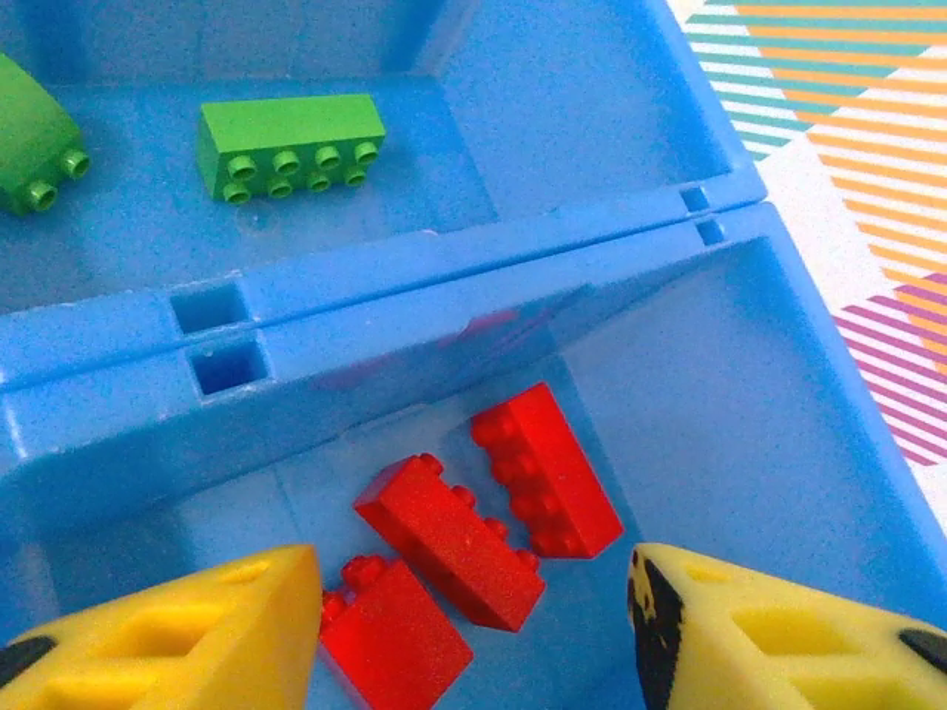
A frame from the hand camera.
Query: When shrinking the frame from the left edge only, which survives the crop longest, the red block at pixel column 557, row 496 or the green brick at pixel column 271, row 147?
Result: the red block
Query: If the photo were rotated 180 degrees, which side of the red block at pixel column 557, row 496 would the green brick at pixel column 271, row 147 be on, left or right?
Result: right
